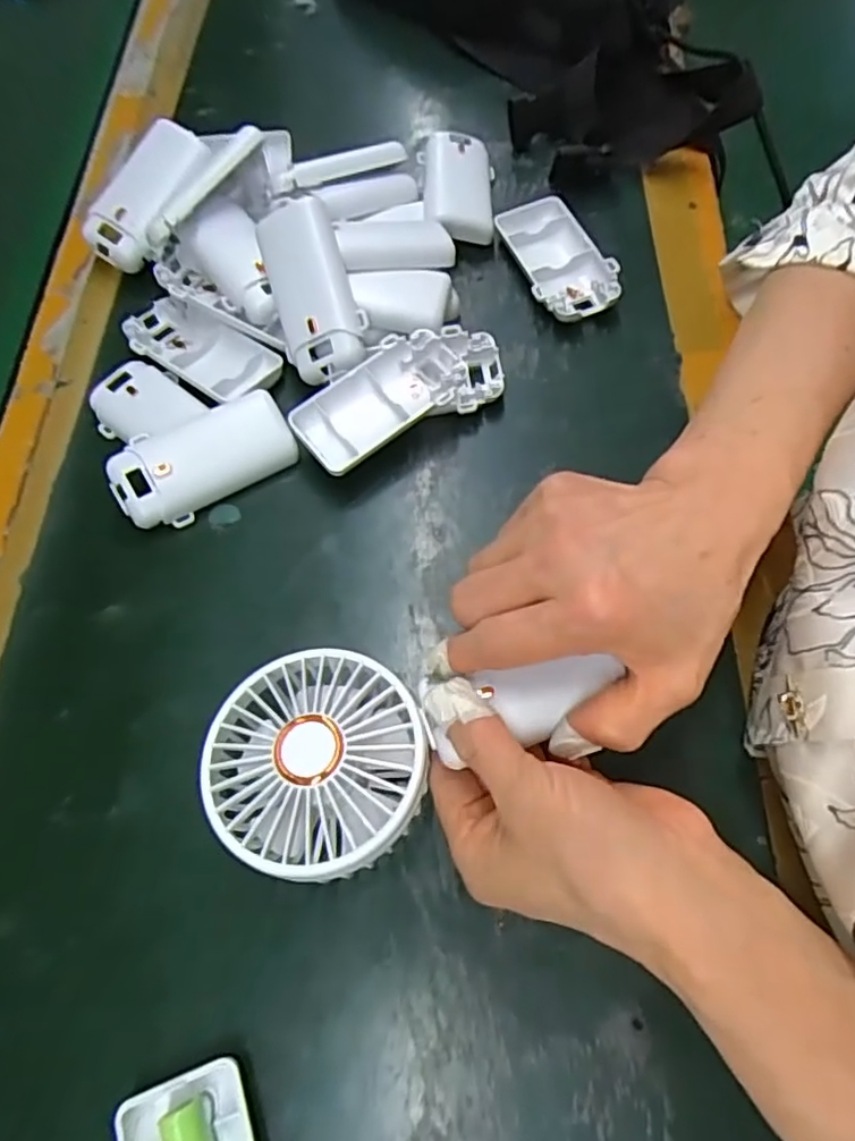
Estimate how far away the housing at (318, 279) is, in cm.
37.1
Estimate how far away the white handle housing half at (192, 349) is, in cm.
38.5
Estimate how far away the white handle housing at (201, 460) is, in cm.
35.6
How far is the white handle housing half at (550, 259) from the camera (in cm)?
40.9
